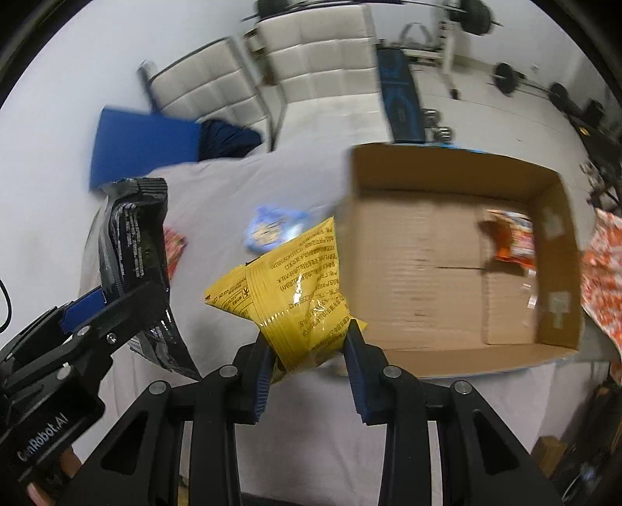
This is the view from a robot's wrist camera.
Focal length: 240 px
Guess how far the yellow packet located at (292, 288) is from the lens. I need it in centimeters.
about 10.7 cm
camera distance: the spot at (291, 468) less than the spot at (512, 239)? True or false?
false
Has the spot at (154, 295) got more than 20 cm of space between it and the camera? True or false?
false
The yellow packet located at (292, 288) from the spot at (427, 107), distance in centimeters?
about 170.5 cm
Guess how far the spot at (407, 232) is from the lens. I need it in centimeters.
about 33.4 cm
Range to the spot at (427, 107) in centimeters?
about 119.8 cm
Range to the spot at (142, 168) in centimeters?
about 61.2 cm
